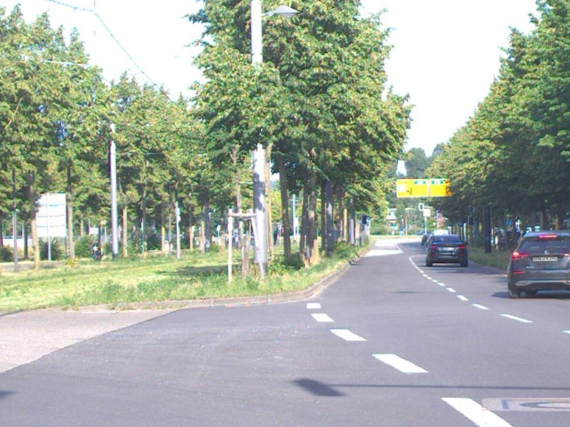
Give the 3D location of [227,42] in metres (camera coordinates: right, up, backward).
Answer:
(-1.53, 4.57, -58.43)

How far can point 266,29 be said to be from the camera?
2350 inches

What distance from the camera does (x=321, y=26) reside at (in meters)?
58.1

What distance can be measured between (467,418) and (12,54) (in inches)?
2572

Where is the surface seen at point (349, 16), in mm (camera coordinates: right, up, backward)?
(1740, 5248, -58258)

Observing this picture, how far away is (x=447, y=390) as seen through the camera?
19088 mm

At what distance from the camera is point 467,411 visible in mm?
16918

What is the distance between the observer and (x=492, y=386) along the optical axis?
64.0 ft

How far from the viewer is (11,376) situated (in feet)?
68.9

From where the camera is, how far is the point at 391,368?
2202cm

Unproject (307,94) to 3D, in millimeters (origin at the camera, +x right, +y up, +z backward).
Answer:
(610, 3194, -58671)

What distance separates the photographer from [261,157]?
50042 millimetres

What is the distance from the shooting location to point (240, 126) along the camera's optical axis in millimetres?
49143
